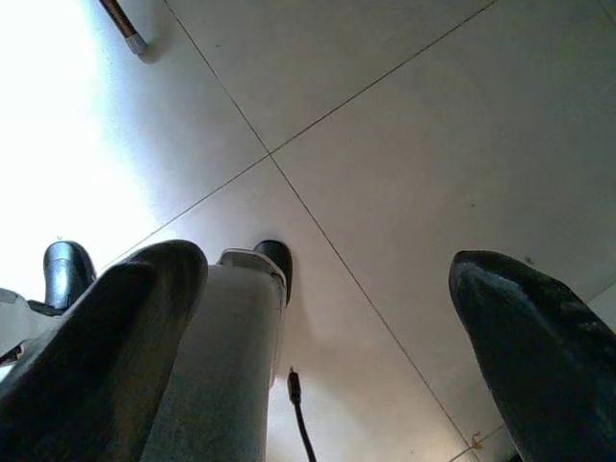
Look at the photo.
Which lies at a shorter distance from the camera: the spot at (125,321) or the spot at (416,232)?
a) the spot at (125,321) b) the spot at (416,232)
a)
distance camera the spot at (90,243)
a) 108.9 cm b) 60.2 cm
b)
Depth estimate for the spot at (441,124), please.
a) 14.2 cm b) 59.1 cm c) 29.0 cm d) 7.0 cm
b)
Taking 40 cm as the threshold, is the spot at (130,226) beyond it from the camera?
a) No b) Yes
b)
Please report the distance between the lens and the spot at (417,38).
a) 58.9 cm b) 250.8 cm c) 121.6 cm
a)
